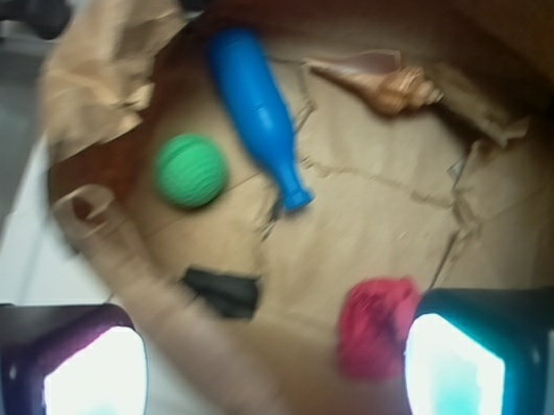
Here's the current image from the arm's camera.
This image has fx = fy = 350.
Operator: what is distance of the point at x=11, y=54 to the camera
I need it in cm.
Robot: About 27.4 centimeters
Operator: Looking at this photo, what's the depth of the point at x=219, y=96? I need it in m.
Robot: About 0.220 meters
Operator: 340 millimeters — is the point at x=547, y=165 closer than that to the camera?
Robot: Yes
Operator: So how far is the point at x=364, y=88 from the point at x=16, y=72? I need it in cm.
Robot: About 29.7 centimeters
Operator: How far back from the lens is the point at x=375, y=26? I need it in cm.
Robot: About 19.9 centimeters
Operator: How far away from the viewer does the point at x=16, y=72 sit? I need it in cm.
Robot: About 27.8 centimeters
